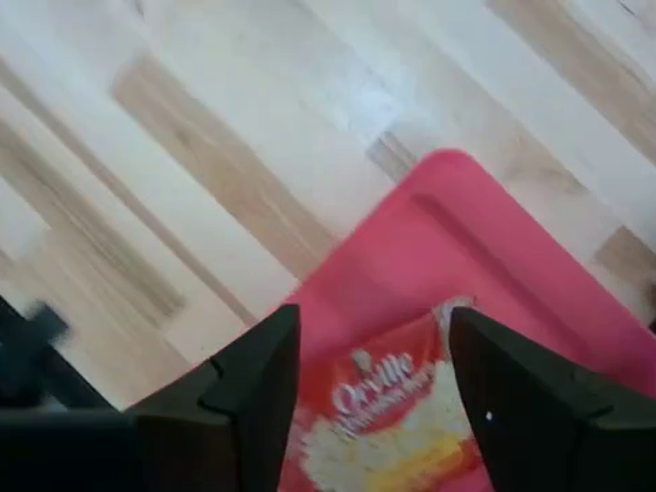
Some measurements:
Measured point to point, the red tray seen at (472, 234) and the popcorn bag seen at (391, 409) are 12.0 cm apart.
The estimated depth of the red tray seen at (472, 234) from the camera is 28.7 cm.
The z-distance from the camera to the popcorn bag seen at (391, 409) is 25.6 cm.
